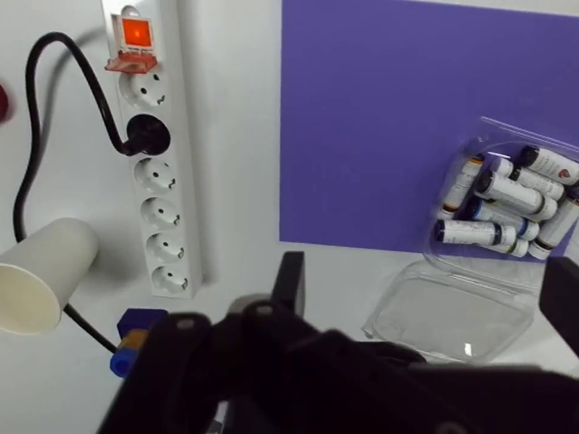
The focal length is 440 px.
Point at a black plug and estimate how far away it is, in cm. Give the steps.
Location: (149, 134)
Endpoints: (146, 114), (146, 154)
Apparent size = 154 - 114 = 40 px
True size ≈ 3.6 cm
Depth = focal length * true size / apparent size = 440 * 3.6 / 40 = 39.6 cm
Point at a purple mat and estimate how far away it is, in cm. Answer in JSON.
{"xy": [365, 121], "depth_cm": 43.9}
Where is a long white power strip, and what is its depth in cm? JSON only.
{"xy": [157, 194], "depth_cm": 44.1}
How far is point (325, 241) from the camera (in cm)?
51.0
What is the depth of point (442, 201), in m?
0.457
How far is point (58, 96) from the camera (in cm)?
43.1
